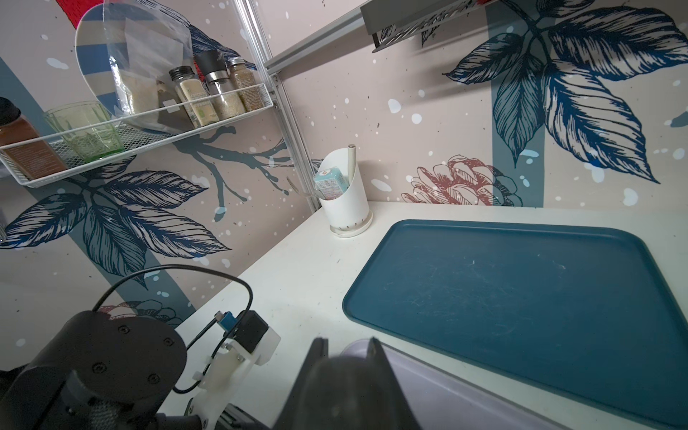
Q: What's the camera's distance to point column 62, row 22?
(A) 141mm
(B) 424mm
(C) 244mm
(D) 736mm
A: (B)
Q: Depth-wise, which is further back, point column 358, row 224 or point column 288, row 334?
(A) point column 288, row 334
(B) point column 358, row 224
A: (B)
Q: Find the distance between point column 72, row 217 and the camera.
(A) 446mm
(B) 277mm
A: (A)
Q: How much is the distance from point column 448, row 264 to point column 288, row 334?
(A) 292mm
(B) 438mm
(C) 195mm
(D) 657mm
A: (A)
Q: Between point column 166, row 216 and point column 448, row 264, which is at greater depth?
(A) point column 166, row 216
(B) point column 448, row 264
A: (A)
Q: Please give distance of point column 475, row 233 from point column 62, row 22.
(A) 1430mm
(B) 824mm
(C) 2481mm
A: (B)
